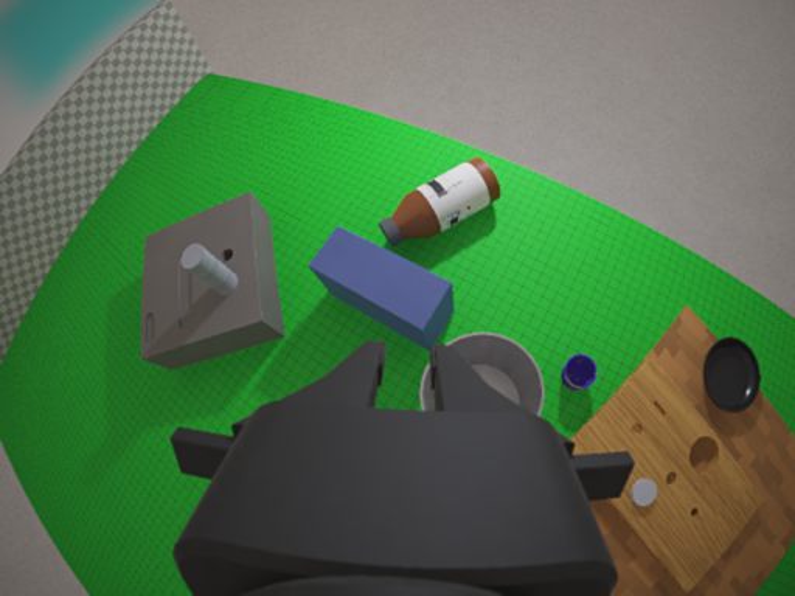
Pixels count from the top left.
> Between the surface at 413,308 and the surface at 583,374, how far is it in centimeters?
17.9
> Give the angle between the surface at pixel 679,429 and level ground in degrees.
0
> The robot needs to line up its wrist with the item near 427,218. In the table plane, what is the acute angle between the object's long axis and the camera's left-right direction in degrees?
30
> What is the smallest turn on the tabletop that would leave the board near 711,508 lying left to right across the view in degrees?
52
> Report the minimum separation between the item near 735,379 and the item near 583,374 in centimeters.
12.4
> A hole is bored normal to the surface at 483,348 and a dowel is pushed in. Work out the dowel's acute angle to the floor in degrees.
3
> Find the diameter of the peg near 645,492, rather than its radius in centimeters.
2.5
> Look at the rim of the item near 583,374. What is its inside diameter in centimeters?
2.9
